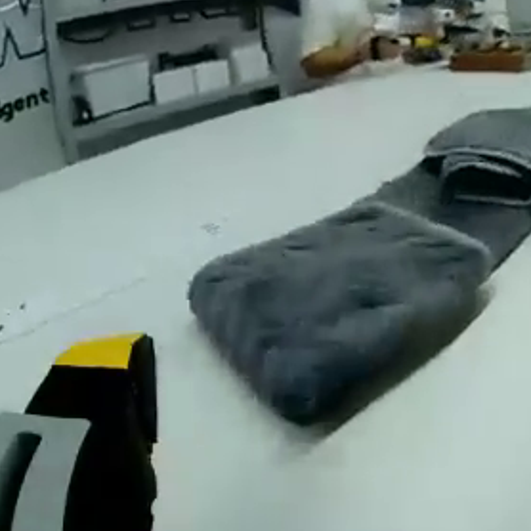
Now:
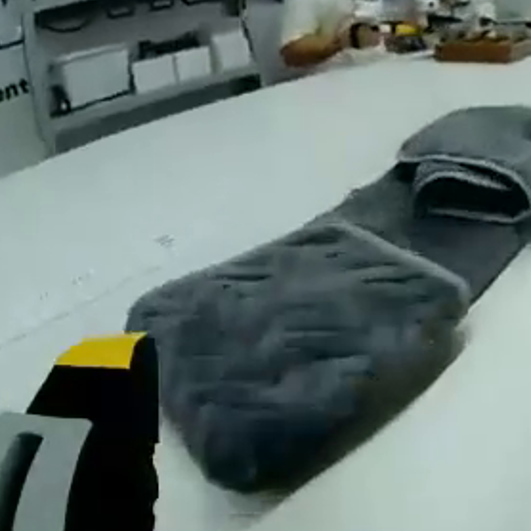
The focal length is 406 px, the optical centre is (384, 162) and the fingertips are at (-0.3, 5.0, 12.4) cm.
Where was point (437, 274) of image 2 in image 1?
[464, 242]
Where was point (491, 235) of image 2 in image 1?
[508, 216]
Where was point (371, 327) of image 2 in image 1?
[411, 282]
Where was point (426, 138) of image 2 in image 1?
[450, 135]
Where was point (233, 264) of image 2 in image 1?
[288, 238]
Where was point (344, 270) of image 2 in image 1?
[384, 240]
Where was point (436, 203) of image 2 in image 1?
[461, 189]
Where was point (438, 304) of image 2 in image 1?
[467, 263]
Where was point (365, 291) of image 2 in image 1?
[405, 254]
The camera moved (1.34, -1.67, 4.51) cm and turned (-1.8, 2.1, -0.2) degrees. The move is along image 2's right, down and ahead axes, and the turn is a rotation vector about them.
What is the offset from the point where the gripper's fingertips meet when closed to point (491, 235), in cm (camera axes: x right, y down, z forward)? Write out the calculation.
In image 1: (508, 216)
Lens distortion: small
Corrected for the turn = (508, 216) rotated by (1.8, -2.1, 0.2) degrees = (491, 203)
Disparity in y = 203 - 235 = -32 px
Pixels from centre = 203 - 162 = 41 px
Depth = (focal length * move down - pixels from centre * move ahead) / disparity = (406 * (-1.67) - 41 * 4.51) / (-32) = (-678.02 - 184.91) / (-32) = -862.93 / (-32) = 27.0 cm
Right of the camera: about 7.4 cm
Down from the camera: about 5.0 cm
From the fingertips = (right, down, depth) - fingertips = (7.4, 5.0, 27.0) - (-0.3, 5.0, 12.4) = (7.7, 0.0, 14.6) cm
Between the fingers? no
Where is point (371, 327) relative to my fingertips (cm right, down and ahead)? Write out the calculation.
In image 1: (411, 282)
Lens distortion: too large to triangulate
Depth: about 17.4 cm
Right of the camera: about -0.6 cm
Down from the camera: about 7.5 cm
From the fingertips = (right, down, depth) - fingertips = (-0.6, 7.5, 17.4) - (-0.3, 5.0, 12.4) = (-0.3, 2.5, 5.0) cm
Between the fingers? no
